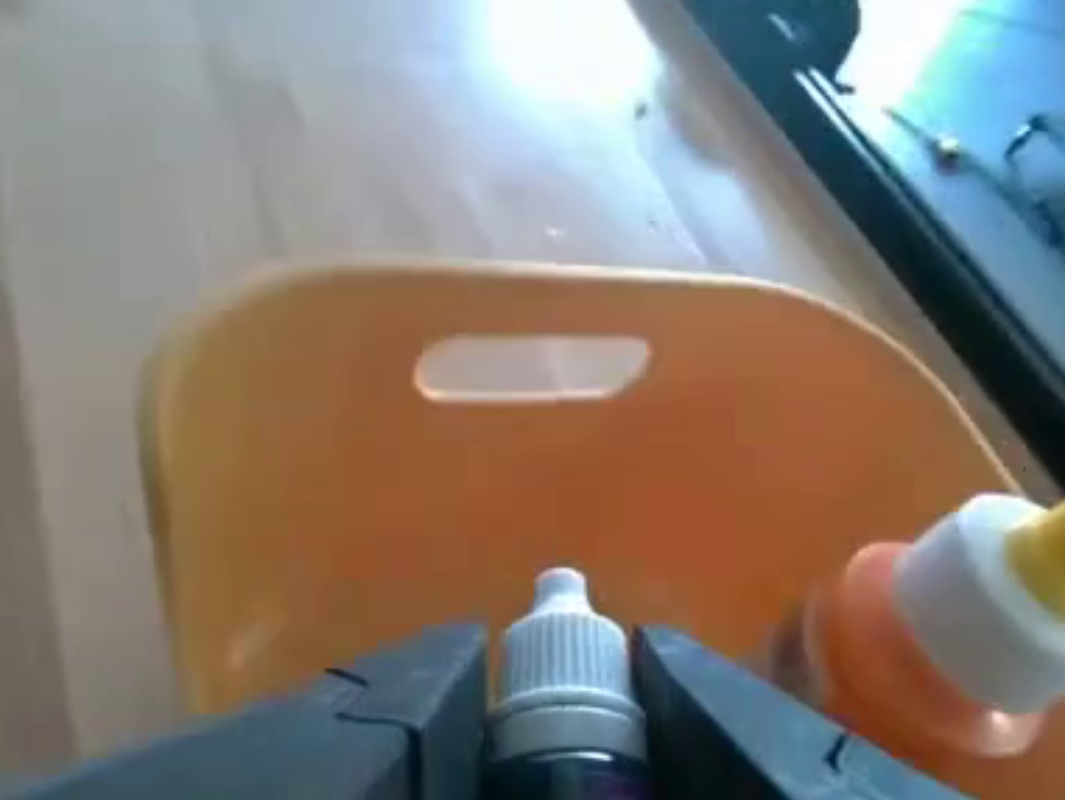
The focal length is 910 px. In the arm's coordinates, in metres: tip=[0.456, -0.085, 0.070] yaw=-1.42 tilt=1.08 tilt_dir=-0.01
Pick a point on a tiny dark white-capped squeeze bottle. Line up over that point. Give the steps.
Tiny dark white-capped squeeze bottle: pixel (557, 731)
Going straight down, the gripper lands at: (569, 657)
Offset right in the image ≈ -0.007 m
Offset up in the image ≈ -0.016 m
Image right, in the arm's axes = (cos(yaw), sin(yaw)) = (cos(-1.42), sin(-1.42)) = (0.150, -0.989)
Image up, in the arm's axes = (-sin(yaw), cos(yaw)) = (0.989, 0.150)
Move = offset right · image right + offset up · image up = -0.007 · (0.150, -0.989) + (-0.016) · (0.989, 0.150) = (-0.017, 0.005) m
New position = tip + move = (0.456, -0.085) + (-0.017, 0.005) = (0.439, -0.080) m
Distance to move = √((-0.017)² + 0.005²) = 0.018 m
Already lined up (within 0.02 m)? 0.018 < 0.02, so yes
